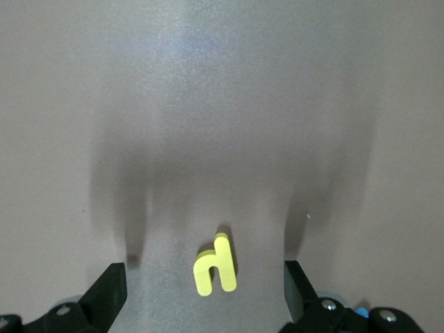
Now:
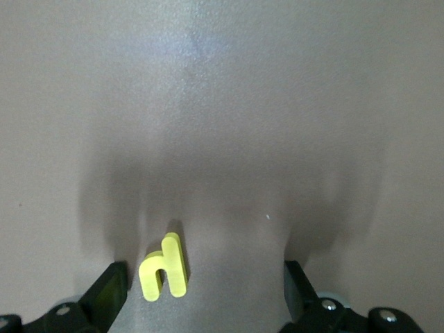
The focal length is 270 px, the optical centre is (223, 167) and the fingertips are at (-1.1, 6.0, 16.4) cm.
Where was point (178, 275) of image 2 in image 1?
[228, 272]
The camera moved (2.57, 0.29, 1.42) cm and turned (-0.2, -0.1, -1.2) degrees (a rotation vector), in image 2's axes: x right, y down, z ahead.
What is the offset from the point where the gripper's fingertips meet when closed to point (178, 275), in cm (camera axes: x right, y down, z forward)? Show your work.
In image 1: (228, 272)
Lens distortion: small
With the camera's turn undone = (228, 272) rotated by (0.2, 0.1, 1.2) degrees = (226, 271)
Disparity in x = 226 - 178 = 48 px
Pixels from centre = 226 - 223 = 3 px
Depth = (focal length * move right - pixels from centre * move ahead) / disparity = (270 * 2.57 - 3 * 1.42) / 48 = (693.9 - 4.26) / 48 = 689.64 / 48 = 14.4 cm
Right of the camera = (x - centre x) * depth / focal length = (178 - 223) * 14.4 / 270 = -2.4 cm
Down from the camera = (y - centre y) * depth / focal length = (275 - 167) * 14.4 / 270 = 5.8 cm
Offset = (right, down, depth) - fingertips = (-2.4, 5.8, 14.4) - (-1.1, 6.0, 16.4) = (-1.3, -0.2, -2.0) cm
Between the fingers? yes
